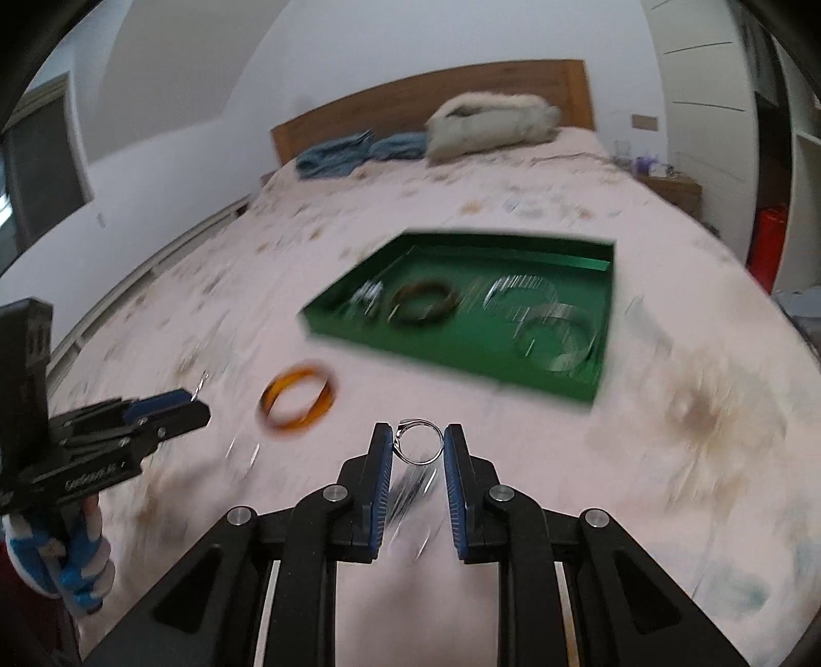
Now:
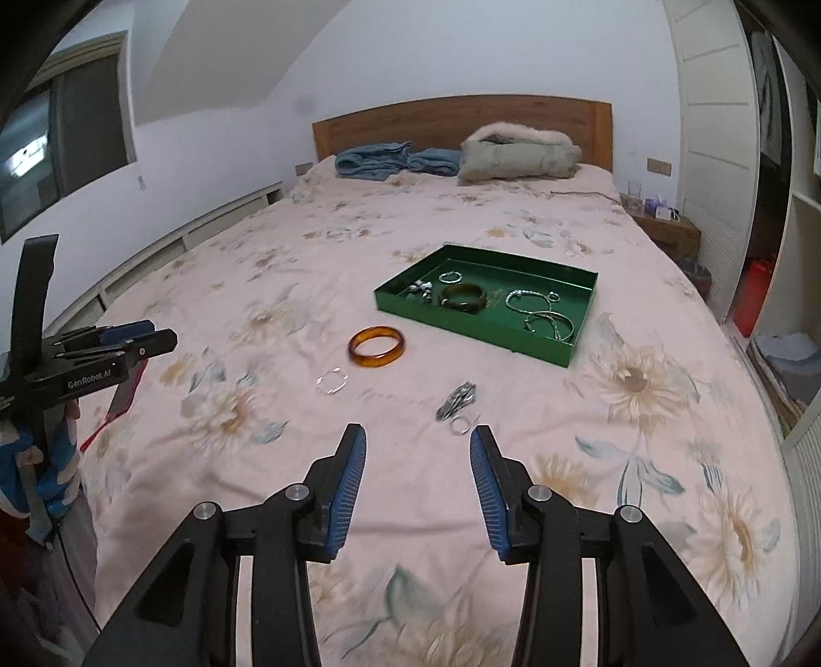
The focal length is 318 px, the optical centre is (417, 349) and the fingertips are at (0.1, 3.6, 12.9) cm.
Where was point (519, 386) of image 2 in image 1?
[514, 452]
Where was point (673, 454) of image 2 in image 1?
[757, 536]
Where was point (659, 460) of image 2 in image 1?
[739, 555]
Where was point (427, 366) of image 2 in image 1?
[365, 421]
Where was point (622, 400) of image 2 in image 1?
[687, 458]
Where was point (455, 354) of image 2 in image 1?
[409, 396]
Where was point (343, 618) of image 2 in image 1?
out of view
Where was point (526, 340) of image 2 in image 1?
[522, 361]
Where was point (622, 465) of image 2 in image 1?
[692, 583]
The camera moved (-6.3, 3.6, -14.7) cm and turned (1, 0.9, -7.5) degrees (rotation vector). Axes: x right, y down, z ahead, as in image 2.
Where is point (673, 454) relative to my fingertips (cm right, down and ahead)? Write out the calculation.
Same point in image 1: (757, 536)
Lens distortion: too large to triangulate
Estimated depth ≈ 21.8 cm
Right of the camera ≈ 24.7 cm
Down from the camera ≈ 10.1 cm
Offset = (right, down, depth) - fingertips = (24.7, 10.1, 21.8) - (0.1, 3.6, 12.9) = (24.6, 6.5, 8.9) cm
If I closed now, would that point be between the fingertips? no
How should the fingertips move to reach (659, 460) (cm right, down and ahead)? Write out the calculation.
Same point in image 1: (739, 555)
Lens distortion: too large to triangulate
Estimated depth ≈ 21.9 cm
Right of the camera ≈ 22.7 cm
Down from the camera ≈ 10.4 cm
Offset = (right, down, depth) - fingertips = (22.7, 10.4, 21.9) - (0.1, 3.6, 12.9) = (22.6, 6.8, 9.0) cm
If I closed now, would that point be between the fingertips? no
